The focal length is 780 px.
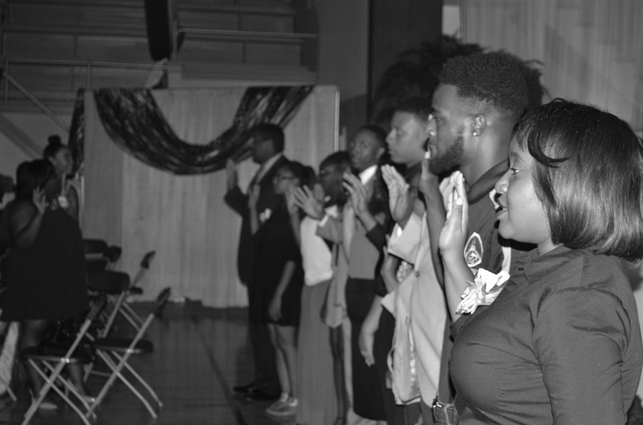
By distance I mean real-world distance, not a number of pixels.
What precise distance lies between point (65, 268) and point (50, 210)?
0.38 meters

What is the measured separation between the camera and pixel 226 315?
29.1 feet

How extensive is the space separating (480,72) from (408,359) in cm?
98

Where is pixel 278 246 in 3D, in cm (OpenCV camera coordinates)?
(-28, 22, 505)

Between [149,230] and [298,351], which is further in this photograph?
[149,230]

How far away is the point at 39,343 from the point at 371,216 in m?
2.51

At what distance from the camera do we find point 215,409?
16.3 feet

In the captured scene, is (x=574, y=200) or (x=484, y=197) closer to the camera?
(x=574, y=200)

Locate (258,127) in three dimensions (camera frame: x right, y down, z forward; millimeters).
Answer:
(-476, -637, 5887)

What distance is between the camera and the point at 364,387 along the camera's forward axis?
12.4 feet

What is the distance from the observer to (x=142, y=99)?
30.4ft

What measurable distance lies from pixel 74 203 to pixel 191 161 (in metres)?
2.05

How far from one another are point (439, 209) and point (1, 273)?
4149mm

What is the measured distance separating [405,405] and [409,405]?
1.2 inches

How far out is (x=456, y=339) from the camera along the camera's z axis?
143 cm

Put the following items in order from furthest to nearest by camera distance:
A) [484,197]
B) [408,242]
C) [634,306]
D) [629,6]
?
[629,6], [408,242], [484,197], [634,306]

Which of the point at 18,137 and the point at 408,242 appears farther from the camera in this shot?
the point at 18,137

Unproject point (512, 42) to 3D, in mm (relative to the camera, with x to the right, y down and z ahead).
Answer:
(1085, -969, 4457)

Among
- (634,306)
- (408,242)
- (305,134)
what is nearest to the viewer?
(634,306)

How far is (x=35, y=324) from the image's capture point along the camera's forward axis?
484 centimetres

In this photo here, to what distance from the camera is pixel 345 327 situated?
399cm

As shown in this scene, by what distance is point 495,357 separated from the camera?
4.32 feet

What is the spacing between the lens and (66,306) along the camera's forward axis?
492 cm
